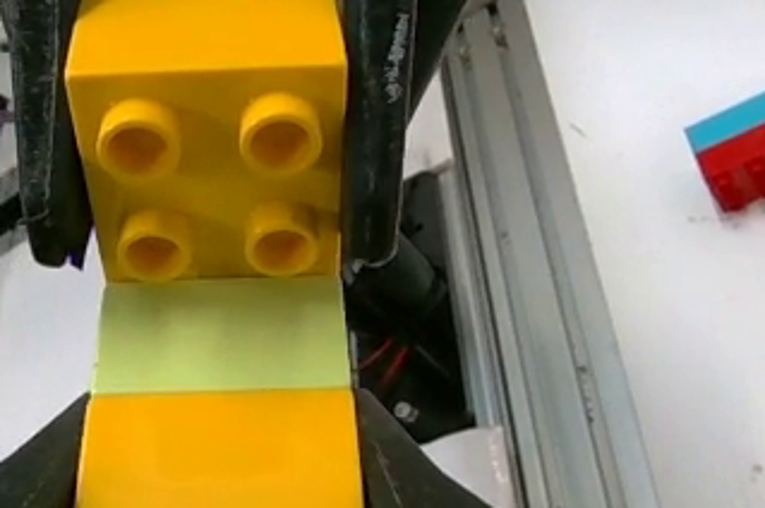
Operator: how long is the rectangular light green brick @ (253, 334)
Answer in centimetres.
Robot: 3.1 centimetres.
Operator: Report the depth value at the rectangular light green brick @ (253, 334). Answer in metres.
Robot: 0.118 metres.
